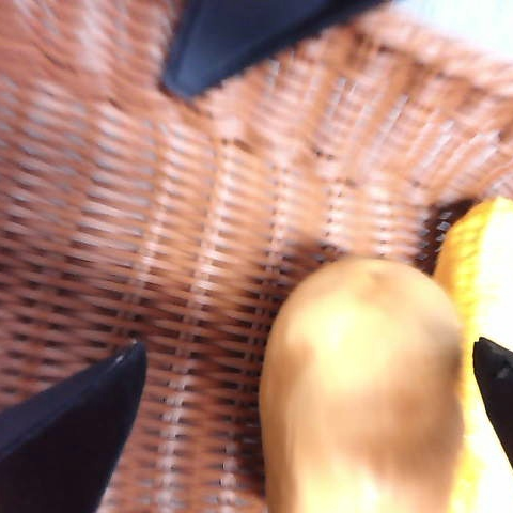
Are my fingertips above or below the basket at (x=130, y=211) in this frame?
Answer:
below
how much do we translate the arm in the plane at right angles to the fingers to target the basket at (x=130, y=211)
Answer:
left: 6 cm, up: 3 cm
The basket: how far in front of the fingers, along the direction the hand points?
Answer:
4 cm
